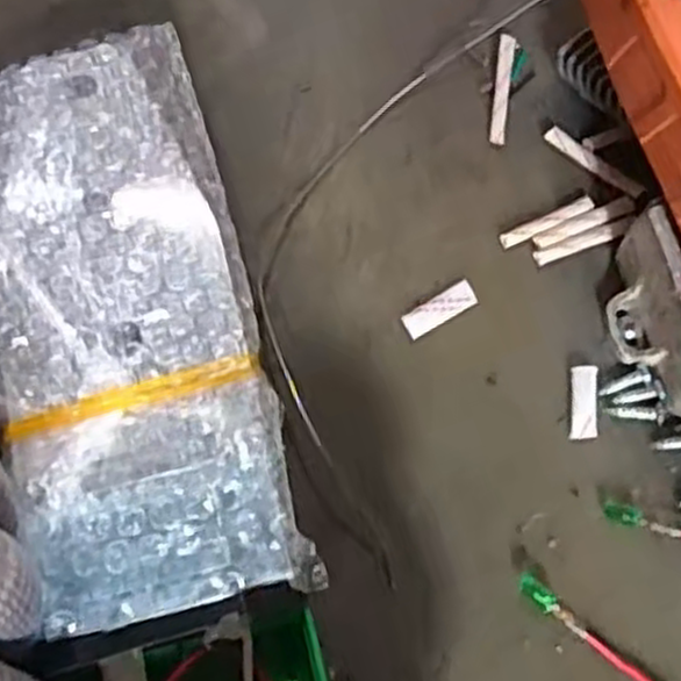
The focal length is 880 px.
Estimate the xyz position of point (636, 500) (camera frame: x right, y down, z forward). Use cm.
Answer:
(7.7, 4.1, 23.8)

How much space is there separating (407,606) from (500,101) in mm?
149

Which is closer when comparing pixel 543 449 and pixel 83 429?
pixel 83 429

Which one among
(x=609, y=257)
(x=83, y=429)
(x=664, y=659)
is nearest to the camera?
(x=83, y=429)

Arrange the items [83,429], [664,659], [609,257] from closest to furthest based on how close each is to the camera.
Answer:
[83,429], [664,659], [609,257]

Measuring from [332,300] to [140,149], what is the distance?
6.8 cm

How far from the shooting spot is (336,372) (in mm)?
245

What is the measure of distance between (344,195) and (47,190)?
0.279ft

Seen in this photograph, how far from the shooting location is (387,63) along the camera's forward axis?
10.77 inches

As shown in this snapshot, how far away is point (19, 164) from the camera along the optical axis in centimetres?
22.5

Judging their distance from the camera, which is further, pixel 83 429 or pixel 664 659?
pixel 664 659

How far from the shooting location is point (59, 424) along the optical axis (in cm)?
20.7

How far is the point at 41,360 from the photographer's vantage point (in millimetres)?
211

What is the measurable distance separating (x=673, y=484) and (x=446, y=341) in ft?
0.23

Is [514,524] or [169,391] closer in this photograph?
[169,391]

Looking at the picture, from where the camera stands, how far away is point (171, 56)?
0.25 metres

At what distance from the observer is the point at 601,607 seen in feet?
0.76

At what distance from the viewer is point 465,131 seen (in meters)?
0.27

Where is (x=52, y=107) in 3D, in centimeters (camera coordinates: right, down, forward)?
(-7.8, -6.3, 23.0)

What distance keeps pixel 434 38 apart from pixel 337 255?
0.275ft

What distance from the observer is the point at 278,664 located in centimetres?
21.1

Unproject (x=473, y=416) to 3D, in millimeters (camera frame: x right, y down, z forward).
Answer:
(36, 20, 243)

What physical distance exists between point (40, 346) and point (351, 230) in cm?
9.3
